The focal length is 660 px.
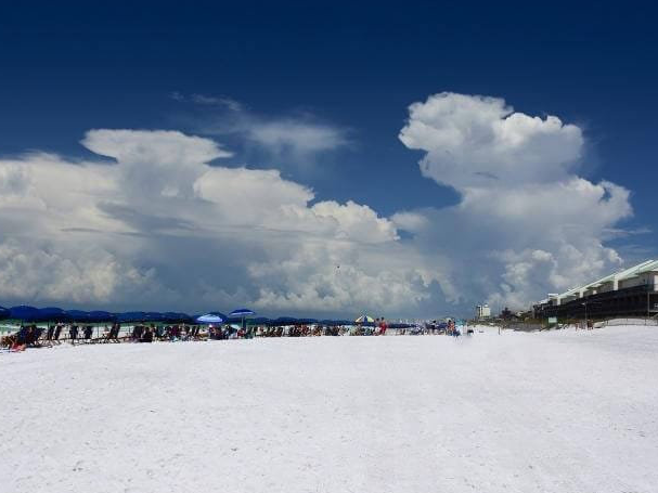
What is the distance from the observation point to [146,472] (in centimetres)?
902

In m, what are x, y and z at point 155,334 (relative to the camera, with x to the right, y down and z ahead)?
(-12.59, 6.39, 47.96)

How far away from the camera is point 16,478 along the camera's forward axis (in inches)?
339

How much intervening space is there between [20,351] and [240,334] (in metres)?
23.6

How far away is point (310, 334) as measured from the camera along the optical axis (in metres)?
65.0

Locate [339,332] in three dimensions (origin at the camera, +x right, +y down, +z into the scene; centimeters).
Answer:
(125, 989, 7602)

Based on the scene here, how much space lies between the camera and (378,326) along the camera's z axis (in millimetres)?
72177

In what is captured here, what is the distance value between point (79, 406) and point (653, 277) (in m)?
72.4

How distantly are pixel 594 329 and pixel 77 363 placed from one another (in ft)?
163

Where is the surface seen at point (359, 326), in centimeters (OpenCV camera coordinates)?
(351, 927, 7606)

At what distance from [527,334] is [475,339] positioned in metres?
20.5

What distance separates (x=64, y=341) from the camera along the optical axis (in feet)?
131

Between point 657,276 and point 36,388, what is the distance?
2790 inches

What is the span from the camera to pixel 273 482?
8.85 m

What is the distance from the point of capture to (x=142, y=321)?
45.3 metres

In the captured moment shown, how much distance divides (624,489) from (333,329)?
64848mm

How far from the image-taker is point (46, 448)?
32.8 feet

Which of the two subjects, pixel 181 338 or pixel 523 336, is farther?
pixel 523 336

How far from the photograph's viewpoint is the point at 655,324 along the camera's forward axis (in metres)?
49.4
